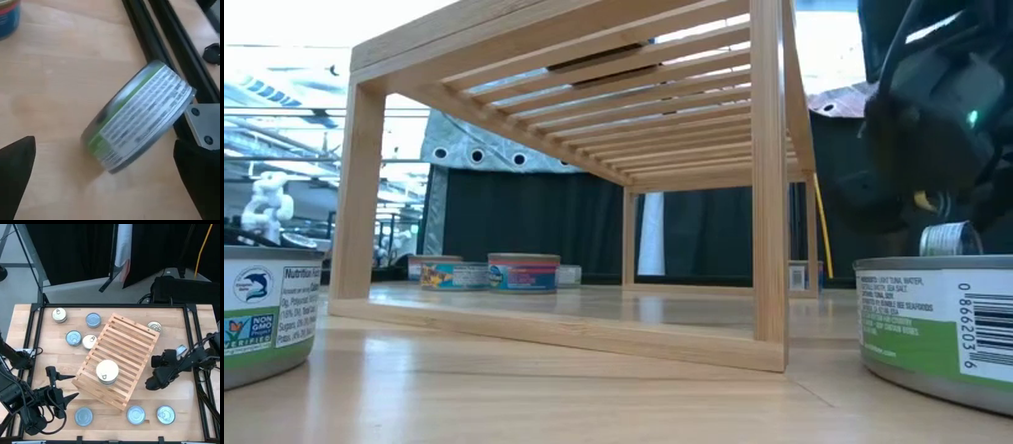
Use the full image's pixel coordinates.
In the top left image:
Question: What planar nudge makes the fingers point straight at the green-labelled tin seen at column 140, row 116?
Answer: 1.8 cm to the right / 1.4 cm up

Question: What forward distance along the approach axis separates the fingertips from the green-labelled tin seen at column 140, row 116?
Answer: 0.5 cm

